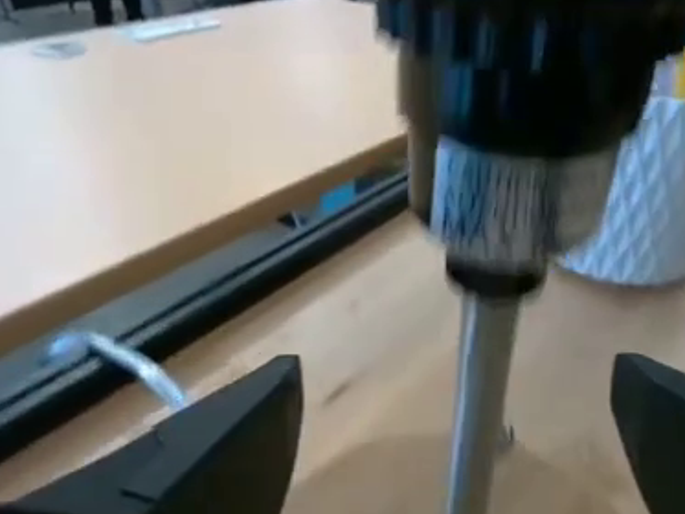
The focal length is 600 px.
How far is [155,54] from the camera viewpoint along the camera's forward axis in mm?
955

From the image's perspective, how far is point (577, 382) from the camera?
11.58 inches

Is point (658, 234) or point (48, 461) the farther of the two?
point (658, 234)

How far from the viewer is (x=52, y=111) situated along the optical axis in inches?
28.71

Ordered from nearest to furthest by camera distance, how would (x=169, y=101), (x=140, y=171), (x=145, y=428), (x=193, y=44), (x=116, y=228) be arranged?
1. (x=145, y=428)
2. (x=116, y=228)
3. (x=140, y=171)
4. (x=169, y=101)
5. (x=193, y=44)

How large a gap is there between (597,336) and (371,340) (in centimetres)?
12.9

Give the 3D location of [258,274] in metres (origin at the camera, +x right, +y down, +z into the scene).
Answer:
(-0.050, 0.011, 0.369)

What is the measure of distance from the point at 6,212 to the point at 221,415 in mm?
510

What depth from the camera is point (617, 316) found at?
33.7 cm

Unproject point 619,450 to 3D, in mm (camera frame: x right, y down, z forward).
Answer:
(127, 89, 256)

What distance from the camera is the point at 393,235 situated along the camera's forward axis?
0.430m

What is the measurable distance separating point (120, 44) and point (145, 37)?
0.055 meters

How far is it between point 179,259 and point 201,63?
524 millimetres

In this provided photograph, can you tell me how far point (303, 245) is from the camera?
15.51 inches

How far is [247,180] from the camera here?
0.553 m

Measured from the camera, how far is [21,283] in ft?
1.401

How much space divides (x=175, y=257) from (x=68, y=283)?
7.7 centimetres

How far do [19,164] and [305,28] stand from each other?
64.2 cm

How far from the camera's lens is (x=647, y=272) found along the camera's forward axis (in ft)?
1.127

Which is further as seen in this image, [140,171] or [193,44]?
[193,44]

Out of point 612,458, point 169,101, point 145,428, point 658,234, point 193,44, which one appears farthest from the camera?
point 193,44

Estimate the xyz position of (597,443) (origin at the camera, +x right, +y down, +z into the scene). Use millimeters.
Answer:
(119, 87, 261)

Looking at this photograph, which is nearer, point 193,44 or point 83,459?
point 83,459
